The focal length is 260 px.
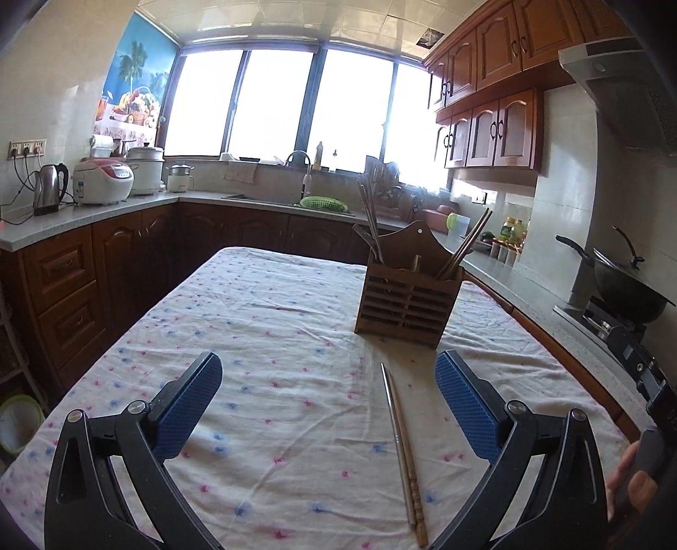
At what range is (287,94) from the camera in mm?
1790

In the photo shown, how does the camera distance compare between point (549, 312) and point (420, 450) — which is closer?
point (420, 450)

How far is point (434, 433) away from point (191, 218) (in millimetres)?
1572

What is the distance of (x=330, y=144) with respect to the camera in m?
1.917

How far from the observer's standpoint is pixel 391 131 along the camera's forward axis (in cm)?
190.3

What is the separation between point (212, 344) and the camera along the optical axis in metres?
0.307

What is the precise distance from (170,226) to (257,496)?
61.00 inches

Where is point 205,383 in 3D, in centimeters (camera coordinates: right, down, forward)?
(-4.7, 4.1, 8.8)

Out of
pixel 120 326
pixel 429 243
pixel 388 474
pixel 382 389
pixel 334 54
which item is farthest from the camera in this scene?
pixel 334 54

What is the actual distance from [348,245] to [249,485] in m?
1.379

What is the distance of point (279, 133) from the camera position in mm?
1906

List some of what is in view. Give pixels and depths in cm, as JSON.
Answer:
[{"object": "desk", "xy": [271, 322], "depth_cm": 38.7}, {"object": "wooden holder", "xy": [406, 292], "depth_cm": 36.8}]

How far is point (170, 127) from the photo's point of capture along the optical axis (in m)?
1.796

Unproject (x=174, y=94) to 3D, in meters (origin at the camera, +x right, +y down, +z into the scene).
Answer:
(-1.394, -1.689, 1.651)

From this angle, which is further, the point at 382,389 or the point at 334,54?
the point at 334,54

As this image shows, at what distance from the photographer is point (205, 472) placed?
0.481ft

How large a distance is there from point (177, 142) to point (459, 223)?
7.762ft

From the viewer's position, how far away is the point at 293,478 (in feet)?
0.532
